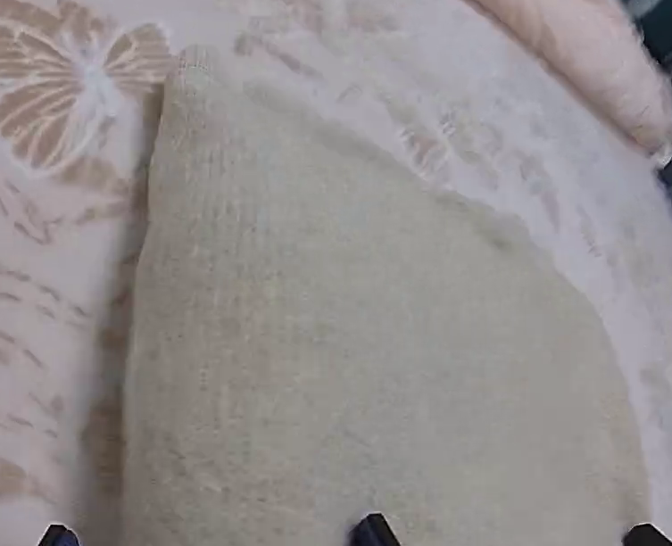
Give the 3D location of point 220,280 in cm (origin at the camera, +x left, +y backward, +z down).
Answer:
(3.5, -16.4, 0.2)

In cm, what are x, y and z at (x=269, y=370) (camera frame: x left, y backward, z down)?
(1.8, -14.9, 2.7)

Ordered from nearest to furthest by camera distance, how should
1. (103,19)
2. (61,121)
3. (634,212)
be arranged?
(61,121) < (103,19) < (634,212)

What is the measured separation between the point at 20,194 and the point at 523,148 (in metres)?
0.52

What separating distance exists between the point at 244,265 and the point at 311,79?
8.41 inches

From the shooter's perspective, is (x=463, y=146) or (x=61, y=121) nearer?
(x=61, y=121)

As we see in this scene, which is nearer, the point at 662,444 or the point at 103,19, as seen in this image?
the point at 103,19

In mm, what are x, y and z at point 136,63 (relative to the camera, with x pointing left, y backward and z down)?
(92, -249, -108)

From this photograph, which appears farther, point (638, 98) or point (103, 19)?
point (638, 98)

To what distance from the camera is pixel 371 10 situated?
51.4 cm

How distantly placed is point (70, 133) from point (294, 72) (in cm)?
17.3

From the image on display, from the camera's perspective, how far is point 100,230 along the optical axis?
0.599 ft

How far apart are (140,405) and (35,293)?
0.187ft

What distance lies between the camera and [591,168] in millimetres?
812

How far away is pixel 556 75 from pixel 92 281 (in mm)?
1225

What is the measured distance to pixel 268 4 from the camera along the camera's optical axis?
0.38 meters

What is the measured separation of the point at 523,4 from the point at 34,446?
112.0 centimetres

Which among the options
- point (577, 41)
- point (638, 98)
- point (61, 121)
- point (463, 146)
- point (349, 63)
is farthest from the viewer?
point (638, 98)

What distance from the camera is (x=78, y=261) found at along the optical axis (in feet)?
0.56

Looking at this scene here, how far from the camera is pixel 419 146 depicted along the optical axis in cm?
38.6

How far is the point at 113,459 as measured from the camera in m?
0.14

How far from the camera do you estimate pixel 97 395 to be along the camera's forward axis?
0.15 meters

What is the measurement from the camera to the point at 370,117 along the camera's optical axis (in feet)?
1.19
